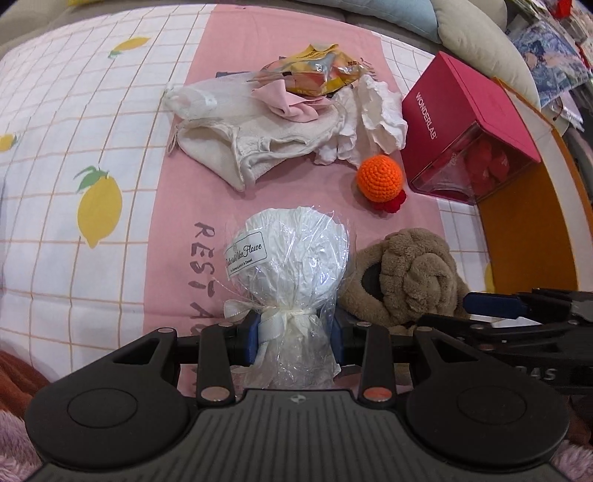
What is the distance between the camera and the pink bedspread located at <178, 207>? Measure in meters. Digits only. 0.21
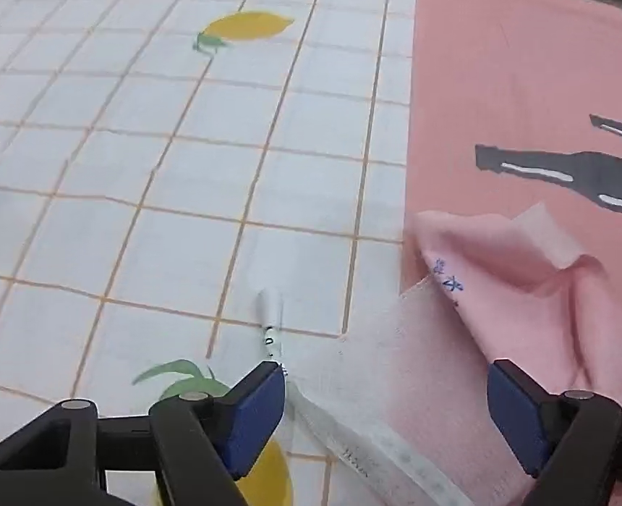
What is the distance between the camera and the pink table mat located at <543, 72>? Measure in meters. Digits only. 0.31
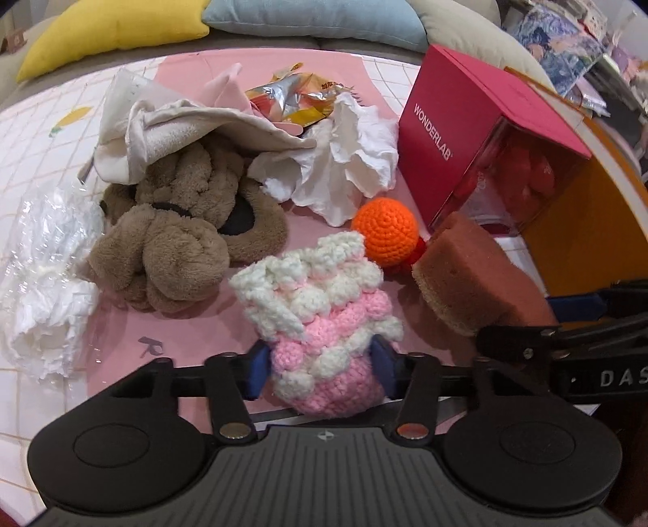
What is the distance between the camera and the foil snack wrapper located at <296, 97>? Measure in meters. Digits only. 0.21
